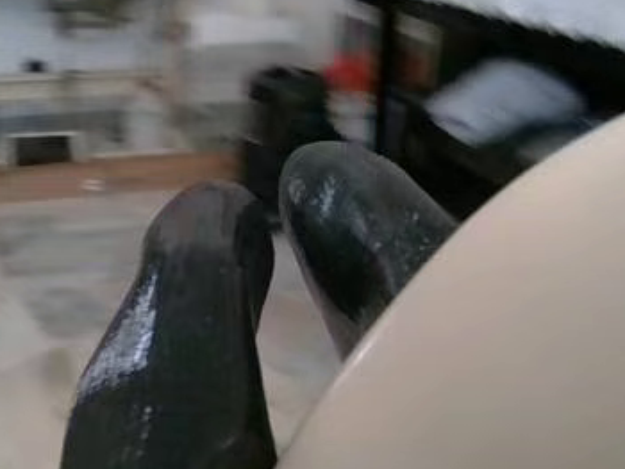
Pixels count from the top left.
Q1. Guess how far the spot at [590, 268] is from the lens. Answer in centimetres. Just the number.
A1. 7.6

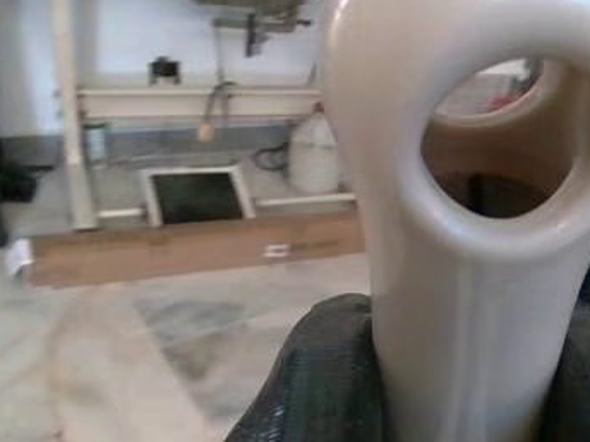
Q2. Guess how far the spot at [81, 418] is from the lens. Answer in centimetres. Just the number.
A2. 117.6

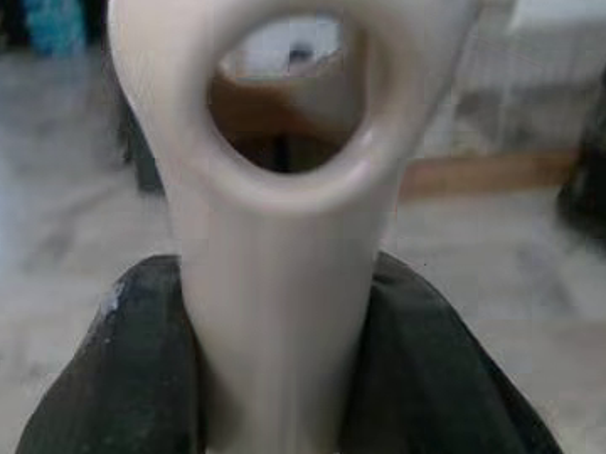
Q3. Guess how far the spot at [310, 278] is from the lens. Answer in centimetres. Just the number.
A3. 6.8

